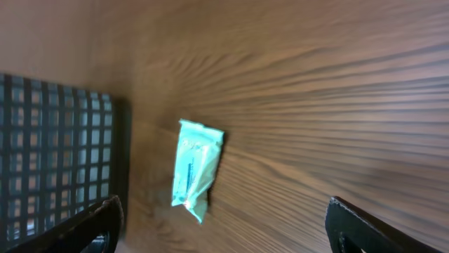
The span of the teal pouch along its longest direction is 5 inches.
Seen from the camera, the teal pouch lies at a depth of 12 inches.
